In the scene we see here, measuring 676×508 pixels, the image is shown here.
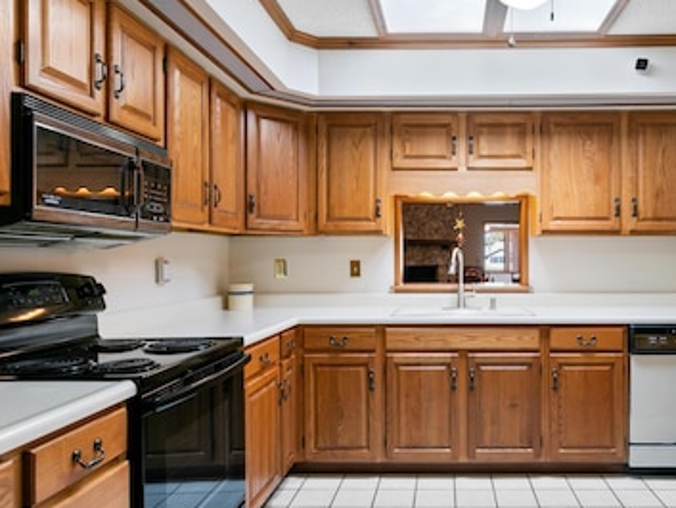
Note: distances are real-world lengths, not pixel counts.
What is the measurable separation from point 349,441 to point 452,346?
2.51 feet

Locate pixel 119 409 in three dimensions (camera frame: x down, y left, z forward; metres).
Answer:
(0.39, 0.53, 1.57)

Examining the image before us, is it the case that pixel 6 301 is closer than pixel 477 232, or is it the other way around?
pixel 6 301

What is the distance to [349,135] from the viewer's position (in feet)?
11.7

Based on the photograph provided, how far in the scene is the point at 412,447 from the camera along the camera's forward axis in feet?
10.3

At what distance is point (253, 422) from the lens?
261cm

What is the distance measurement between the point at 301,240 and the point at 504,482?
1.92 meters

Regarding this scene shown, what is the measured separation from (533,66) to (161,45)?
6.14 feet

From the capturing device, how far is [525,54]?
311cm

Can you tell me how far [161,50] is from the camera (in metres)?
2.42

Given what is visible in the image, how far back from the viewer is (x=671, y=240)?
3466mm

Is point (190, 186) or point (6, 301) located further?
point (190, 186)

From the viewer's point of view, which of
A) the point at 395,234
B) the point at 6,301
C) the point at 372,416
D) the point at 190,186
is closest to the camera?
the point at 6,301

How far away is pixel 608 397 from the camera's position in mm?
2949

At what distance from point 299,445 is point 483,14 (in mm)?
2434

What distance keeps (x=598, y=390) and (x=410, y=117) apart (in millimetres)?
1897

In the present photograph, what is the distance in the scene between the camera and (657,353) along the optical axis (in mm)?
2880

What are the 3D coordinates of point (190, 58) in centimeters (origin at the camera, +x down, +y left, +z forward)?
(-83, 60, 267)

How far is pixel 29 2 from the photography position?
1686 mm

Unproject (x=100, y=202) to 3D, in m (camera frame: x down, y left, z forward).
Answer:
(-0.15, 0.69, 1.91)

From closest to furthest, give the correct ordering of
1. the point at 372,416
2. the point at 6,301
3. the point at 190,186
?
1. the point at 6,301
2. the point at 190,186
3. the point at 372,416

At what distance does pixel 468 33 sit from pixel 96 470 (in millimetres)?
2612
